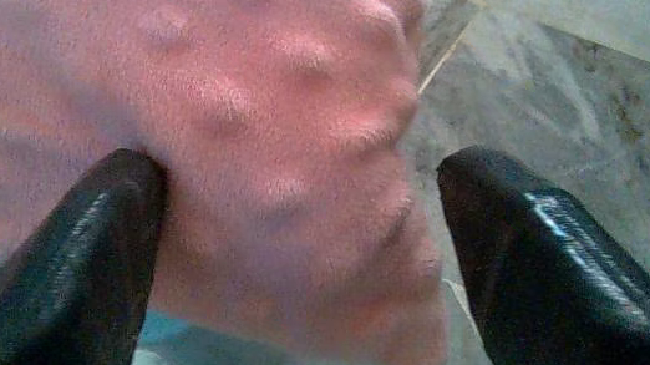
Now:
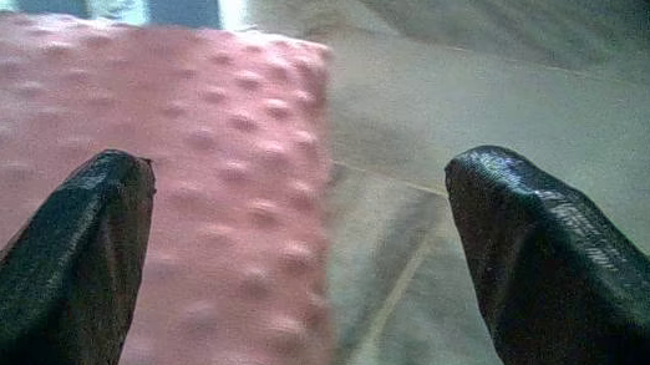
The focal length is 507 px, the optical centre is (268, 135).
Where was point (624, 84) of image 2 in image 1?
out of view
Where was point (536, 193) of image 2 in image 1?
on the gripper
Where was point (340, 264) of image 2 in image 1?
hidden
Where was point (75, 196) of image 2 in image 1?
on the gripper
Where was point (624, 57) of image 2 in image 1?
out of view
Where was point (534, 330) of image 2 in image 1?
on the gripper
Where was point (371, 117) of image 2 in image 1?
out of view
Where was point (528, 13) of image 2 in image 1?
out of view
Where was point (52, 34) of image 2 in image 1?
out of view
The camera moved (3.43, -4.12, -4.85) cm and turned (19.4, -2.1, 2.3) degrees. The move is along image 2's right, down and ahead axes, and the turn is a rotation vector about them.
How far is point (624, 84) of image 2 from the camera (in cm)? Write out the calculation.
Match in image 1: out of view, so can't triangulate
Depth ≈ 79.3 cm
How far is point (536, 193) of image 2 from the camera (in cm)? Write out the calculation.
Match in image 1: it moves with the camera, so can't triangulate
Depth ≈ 7.4 cm
